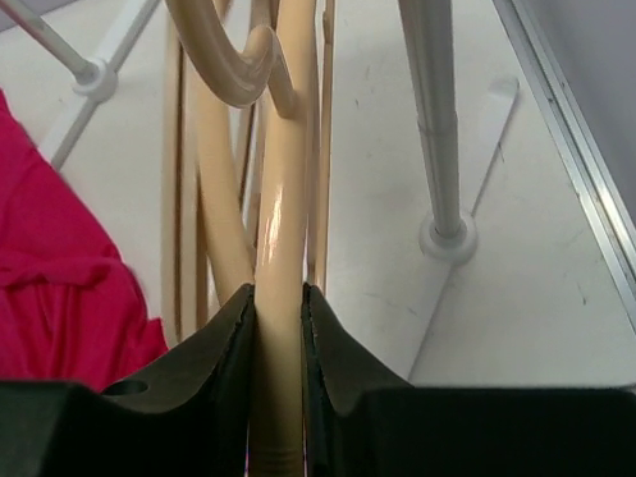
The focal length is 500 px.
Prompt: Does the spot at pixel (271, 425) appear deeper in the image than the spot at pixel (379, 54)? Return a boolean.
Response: false

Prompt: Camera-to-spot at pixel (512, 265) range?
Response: 0.51 m

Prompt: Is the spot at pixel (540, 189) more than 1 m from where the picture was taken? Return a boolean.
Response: false

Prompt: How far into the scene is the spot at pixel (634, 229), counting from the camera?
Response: 0.52 m

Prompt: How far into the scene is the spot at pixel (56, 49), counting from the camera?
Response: 0.61 m

